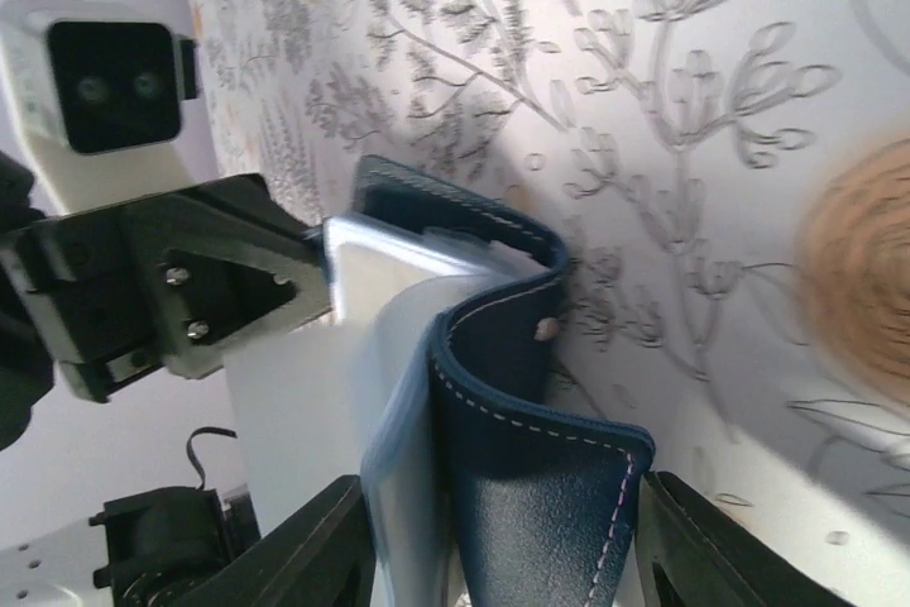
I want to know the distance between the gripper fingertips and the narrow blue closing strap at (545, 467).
0.9 cm

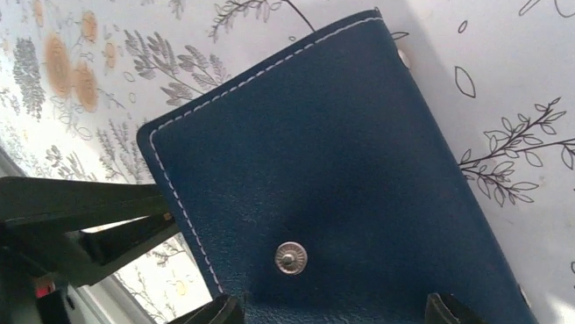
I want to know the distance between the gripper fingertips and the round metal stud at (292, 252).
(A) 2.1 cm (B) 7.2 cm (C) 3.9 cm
(A) 2.1 cm

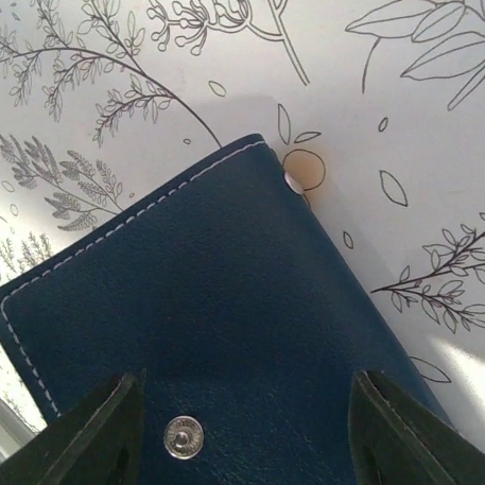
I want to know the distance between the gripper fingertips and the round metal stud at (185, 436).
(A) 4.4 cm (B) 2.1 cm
(B) 2.1 cm

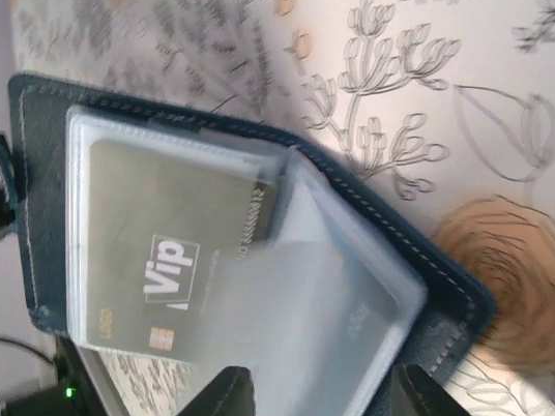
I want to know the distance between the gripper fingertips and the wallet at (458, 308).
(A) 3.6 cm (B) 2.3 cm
(A) 3.6 cm

